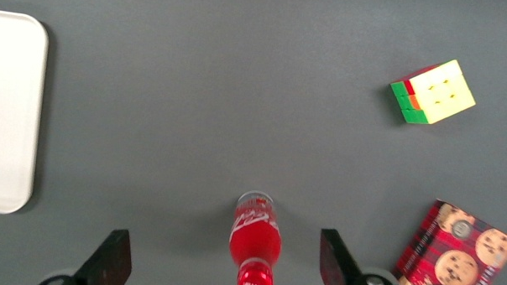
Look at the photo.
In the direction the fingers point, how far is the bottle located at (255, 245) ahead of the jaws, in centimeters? 12.8 cm
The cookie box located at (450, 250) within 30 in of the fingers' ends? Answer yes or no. yes
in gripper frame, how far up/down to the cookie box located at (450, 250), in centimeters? 12.7 cm down
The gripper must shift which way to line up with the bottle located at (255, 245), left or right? right
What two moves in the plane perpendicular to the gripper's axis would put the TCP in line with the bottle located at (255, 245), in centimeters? 2.1 cm right; 7.3 cm down
